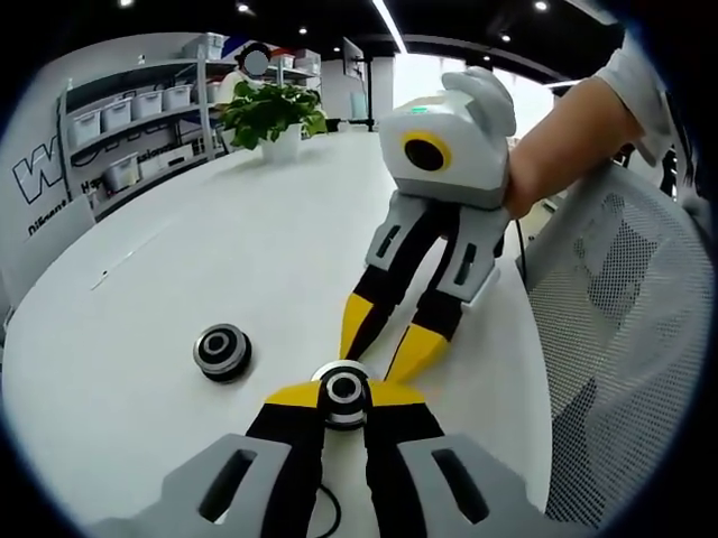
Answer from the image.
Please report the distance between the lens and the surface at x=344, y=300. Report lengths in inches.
It's roughly 7.9 inches from the lens.
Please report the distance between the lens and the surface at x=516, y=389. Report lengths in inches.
It's roughly 5.0 inches from the lens.
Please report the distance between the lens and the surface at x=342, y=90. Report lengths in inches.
It's roughly 161.6 inches from the lens.
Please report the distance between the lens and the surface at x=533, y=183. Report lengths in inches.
It's roughly 5.8 inches from the lens.
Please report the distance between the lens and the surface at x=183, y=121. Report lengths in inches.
It's roughly 68.9 inches from the lens.
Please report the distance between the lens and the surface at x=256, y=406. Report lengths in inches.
It's roughly 5.0 inches from the lens.
